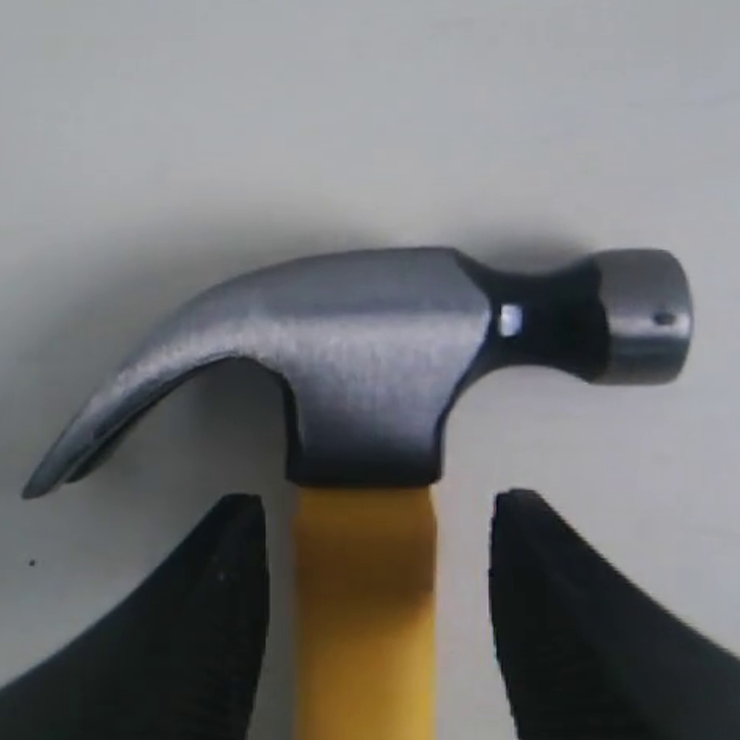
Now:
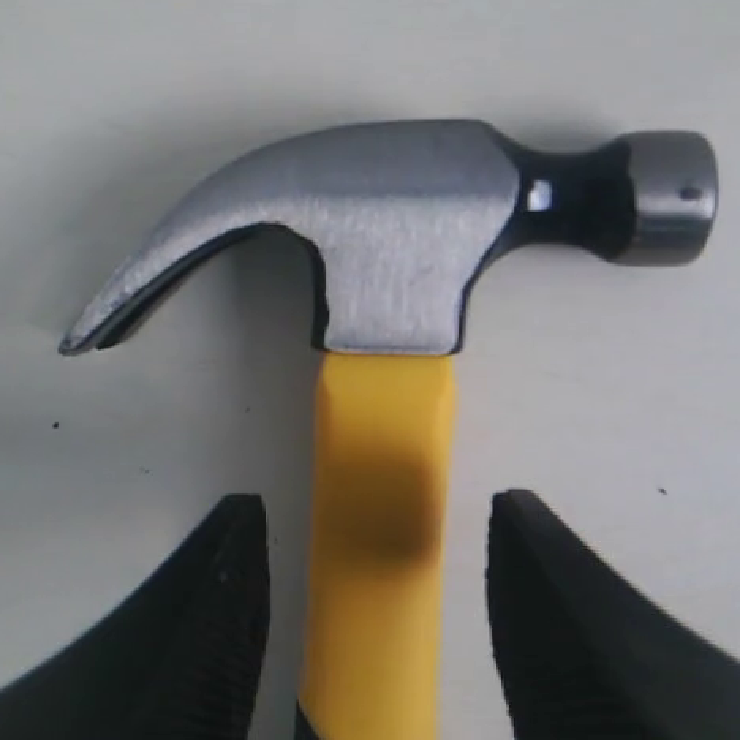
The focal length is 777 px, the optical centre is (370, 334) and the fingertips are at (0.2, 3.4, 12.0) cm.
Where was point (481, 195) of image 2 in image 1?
[452, 324]
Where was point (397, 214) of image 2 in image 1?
[367, 345]
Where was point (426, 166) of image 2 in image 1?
[394, 298]
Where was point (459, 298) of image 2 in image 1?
[435, 426]
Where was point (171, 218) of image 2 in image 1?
[136, 356]
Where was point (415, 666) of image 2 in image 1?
out of view
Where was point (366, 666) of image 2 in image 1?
out of view
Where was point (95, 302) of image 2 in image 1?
[59, 443]
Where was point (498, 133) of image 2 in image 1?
[469, 259]
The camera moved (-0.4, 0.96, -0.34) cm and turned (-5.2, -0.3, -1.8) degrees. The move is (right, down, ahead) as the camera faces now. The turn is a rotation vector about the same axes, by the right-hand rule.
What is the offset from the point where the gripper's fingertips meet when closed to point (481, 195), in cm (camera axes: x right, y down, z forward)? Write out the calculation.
In image 1: (452, 324)
Lens distortion: small
Corrected for the turn = (452, 324) rotated by (5.2, 0.3, 1.8) degrees = (458, 256)
Shift in y = 256 − 195 = 61 px
Pixels from centre = 256 − 334 = -78 px
Depth = (focal length × move down − pixels from centre × move ahead) / shift = (777 × 0.96 − (-78) × (-0.34)) / 61 = (745.92 − 26.52) / 61 = 719.4 / 61 = 11.8 cm
Right of the camera = (x − centre x) × depth / focal length = (481 − 370) × 11.8 / 777 = 1.7 cm
Down from the camera = (y − centre y) × depth / focal length = (195 − 334) × 11.8 / 777 = -2.1 cm
Offset = (right, down, depth) − fingertips = (1.7, -2.1, 11.8) − (0.2, 3.4, 12.0) = (1.5, -5.5, -0.2) cm
If I closed now, would that point be between the fingertips? no
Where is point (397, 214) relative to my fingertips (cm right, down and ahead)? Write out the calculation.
In image 1: (367, 345)
Lens distortion: small
Corrected for the turn = (367, 345) rotated by (5.2, 0.3, 1.8) degrees = (372, 274)
Shift in y = 274 − 214 = 60 px
Pixels from centre = 274 − 334 = -60 px
Depth = (focal length × move down − pixels from centre × move ahead) / shift = (777 × 0.96 − (-60) × (-0.34)) / 60 = (745.92 − 20.4) / 60 = 725.52 / 60 = 12.1 cm
Right of the camera = (x − centre x) × depth / focal length = (397 − 370) × 12.1 / 777 = 0.4 cm
Down from the camera = (y − centre y) × depth / focal length = (214 − 334) × 12.1 / 777 = -1.9 cm
Offset = (right, down, depth) − fingertips = (0.4, -1.9, 12.1) − (0.2, 3.4, 12.0) = (0.2, -5.3, 0.1) cm
If I closed now, would that point be between the fingertips? no
